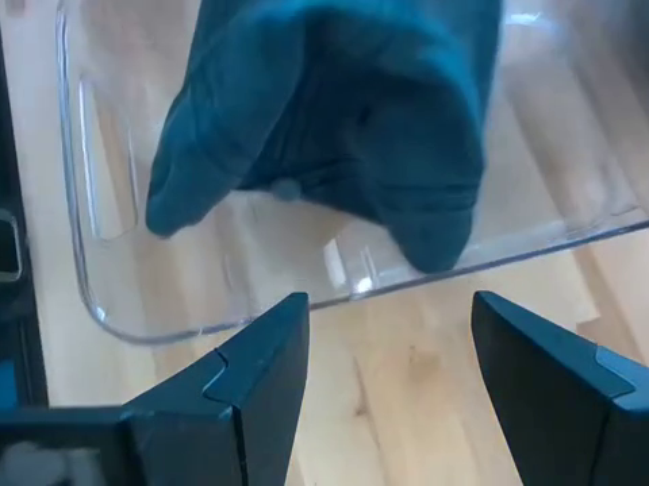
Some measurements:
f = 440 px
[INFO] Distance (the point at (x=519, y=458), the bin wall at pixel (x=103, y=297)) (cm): 27.9
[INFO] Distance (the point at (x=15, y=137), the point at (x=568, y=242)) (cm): 38.3
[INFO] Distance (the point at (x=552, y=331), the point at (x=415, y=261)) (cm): 16.5
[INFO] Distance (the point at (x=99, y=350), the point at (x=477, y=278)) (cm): 23.8
